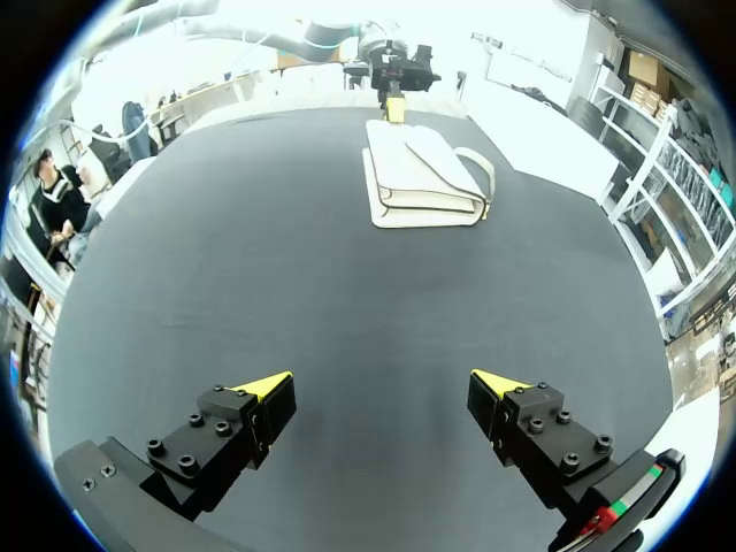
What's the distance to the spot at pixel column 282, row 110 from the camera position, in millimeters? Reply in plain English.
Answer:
The spot at pixel column 282, row 110 is at a depth of 532 mm.
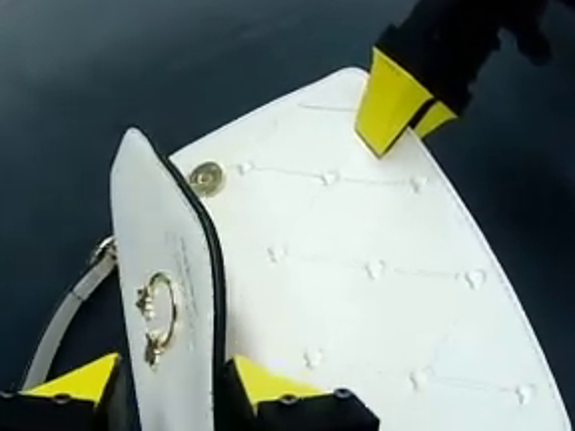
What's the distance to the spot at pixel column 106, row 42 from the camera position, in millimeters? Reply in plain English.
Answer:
The spot at pixel column 106, row 42 is at a depth of 383 mm.
